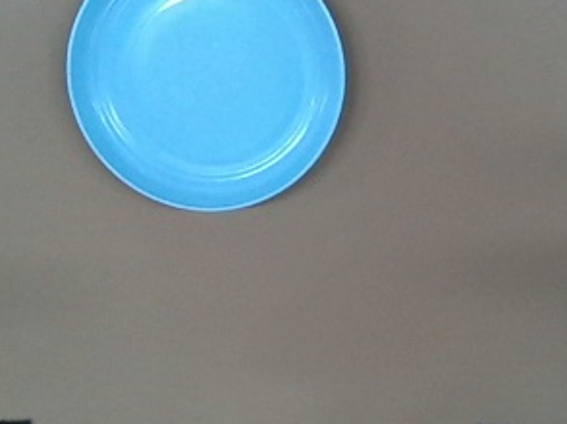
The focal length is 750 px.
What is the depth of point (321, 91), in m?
0.548
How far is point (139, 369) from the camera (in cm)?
62.1
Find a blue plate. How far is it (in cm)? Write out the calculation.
Position in the image: (207, 72)
Endpoints: (66, 73), (346, 73)
Apparent size = 346 - 66 = 280 px
Actual size: about 20.2 cm
Distance = focal length * actual size / apparent size = 750 * 20.2 / 280 = 54.1 cm
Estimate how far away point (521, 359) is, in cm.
61.7
